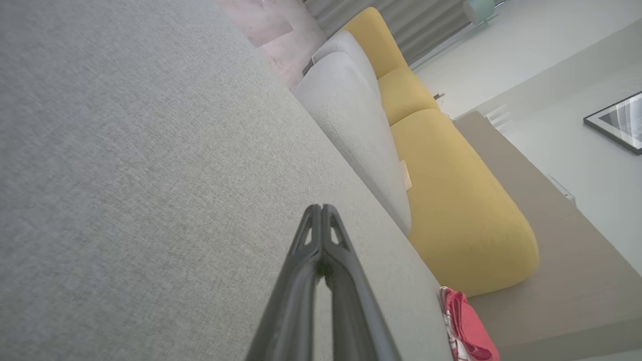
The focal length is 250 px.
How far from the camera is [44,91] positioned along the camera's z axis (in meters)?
0.129

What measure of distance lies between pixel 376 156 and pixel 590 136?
151.7 centimetres

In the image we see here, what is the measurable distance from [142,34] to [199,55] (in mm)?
53

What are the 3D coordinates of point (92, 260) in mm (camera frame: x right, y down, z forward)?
(-112, 39, 116)

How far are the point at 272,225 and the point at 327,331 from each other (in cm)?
10.6

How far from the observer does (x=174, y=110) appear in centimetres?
19.2

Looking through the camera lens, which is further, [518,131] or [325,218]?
[518,131]

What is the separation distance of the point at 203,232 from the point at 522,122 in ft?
7.542

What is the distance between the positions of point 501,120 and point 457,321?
5.907 ft

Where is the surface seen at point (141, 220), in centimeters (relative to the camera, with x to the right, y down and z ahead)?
(-10.4, 2.3, 14.0)

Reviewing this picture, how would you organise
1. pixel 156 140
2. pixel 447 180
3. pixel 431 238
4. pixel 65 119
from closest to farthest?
pixel 65 119, pixel 156 140, pixel 431 238, pixel 447 180

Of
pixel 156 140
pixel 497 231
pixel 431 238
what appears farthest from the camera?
pixel 431 238

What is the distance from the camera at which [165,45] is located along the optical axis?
219 millimetres

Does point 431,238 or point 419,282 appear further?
point 431,238

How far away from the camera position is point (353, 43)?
223.4 centimetres

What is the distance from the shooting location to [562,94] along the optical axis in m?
1.688

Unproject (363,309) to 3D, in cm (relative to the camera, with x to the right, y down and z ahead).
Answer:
(1.0, 3.1, 5.9)

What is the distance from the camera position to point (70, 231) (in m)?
0.114

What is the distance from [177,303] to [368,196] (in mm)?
388

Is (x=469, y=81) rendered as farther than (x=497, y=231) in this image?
Yes

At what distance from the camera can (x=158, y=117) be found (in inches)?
7.02

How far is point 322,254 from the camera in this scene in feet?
0.250

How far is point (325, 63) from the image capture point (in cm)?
129.6
